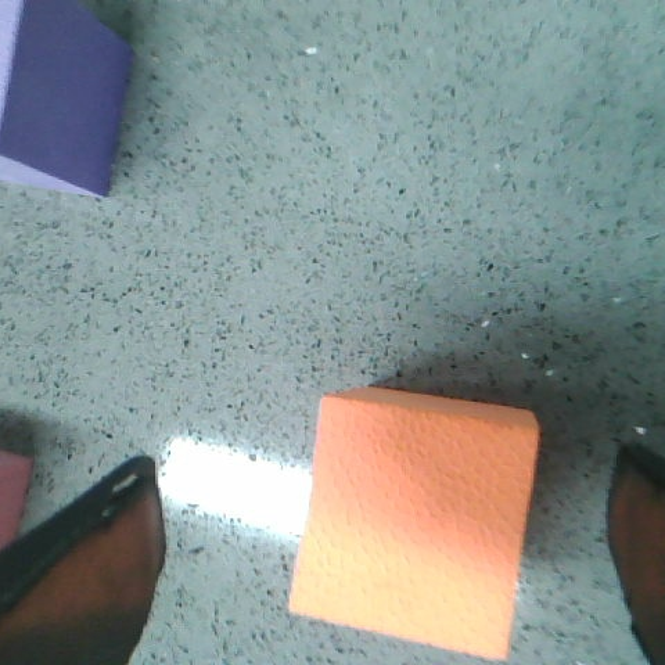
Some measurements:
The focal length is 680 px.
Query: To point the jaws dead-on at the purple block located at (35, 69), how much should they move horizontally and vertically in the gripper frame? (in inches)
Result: 5 inches to the left, 3 inches up
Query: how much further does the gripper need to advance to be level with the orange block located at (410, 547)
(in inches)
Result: 2 inches
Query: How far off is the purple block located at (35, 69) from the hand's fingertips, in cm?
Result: 19 centimetres
